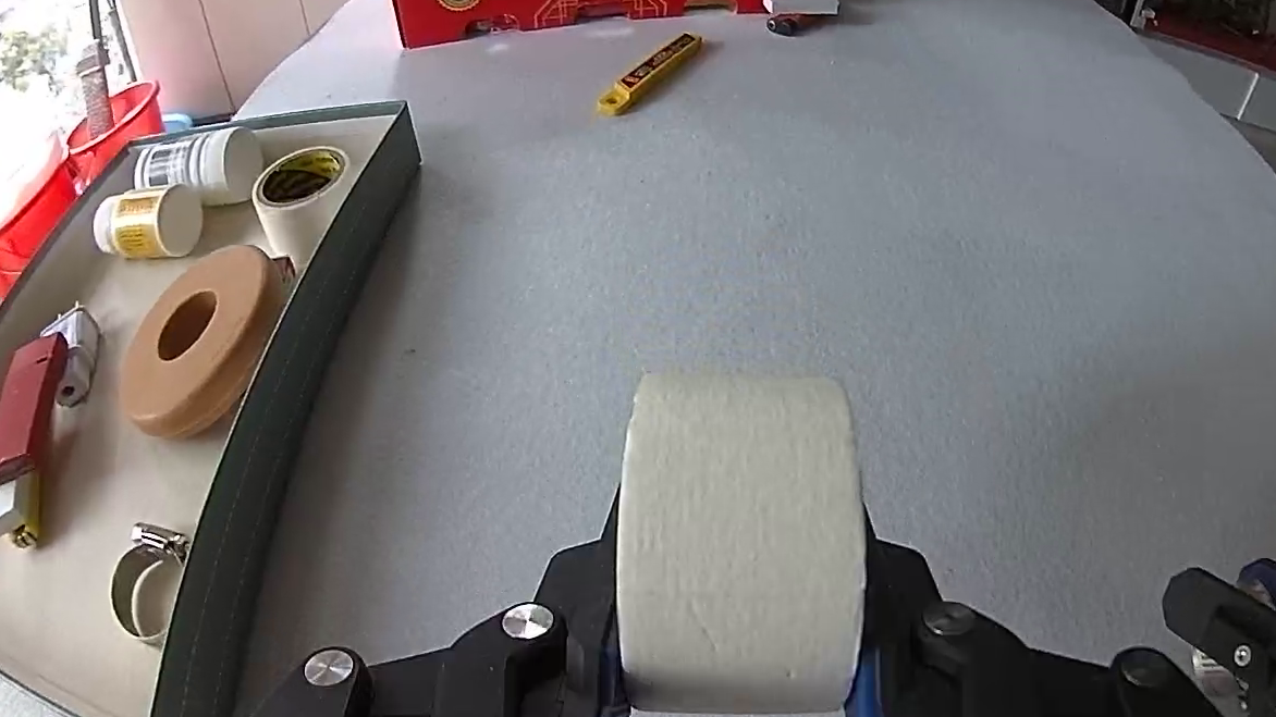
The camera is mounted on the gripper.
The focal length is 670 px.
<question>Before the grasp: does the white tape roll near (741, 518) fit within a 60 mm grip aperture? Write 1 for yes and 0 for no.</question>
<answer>1</answer>
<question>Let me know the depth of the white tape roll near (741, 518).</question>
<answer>78 mm.</answer>
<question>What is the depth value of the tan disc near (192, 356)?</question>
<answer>174 mm.</answer>
